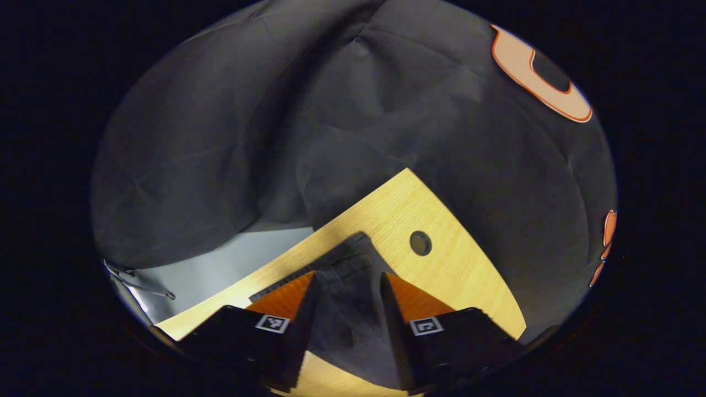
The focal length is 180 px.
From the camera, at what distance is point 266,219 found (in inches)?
32.96

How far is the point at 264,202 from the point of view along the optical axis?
0.697 meters

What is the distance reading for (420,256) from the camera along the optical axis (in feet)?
1.028

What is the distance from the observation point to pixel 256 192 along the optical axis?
612 mm

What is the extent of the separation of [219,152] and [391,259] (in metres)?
0.495

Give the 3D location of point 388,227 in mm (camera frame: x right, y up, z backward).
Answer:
(69, -57, -327)

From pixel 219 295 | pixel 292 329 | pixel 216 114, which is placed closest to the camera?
pixel 292 329

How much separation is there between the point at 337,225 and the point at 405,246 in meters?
0.138

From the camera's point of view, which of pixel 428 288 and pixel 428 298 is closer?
pixel 428 298

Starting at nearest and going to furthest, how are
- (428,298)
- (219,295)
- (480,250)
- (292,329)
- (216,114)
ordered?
(292,329)
(428,298)
(219,295)
(216,114)
(480,250)

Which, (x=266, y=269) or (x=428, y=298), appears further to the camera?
(x=266, y=269)

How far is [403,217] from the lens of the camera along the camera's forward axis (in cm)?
35.2

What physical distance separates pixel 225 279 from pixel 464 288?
112.9 centimetres

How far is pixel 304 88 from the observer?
333mm

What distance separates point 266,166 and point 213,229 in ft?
1.529

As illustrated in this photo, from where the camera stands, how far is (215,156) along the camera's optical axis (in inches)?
13.89

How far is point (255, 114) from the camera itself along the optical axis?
12.69 inches

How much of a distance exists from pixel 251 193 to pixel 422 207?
587 millimetres

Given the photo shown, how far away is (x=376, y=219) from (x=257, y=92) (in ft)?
1.309

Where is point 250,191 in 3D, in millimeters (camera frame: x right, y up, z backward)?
(-376, 45, -576)

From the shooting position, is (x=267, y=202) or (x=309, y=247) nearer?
(x=309, y=247)

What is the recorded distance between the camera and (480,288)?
30.8cm

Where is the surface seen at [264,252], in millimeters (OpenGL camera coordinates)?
(-514, -338, -911)
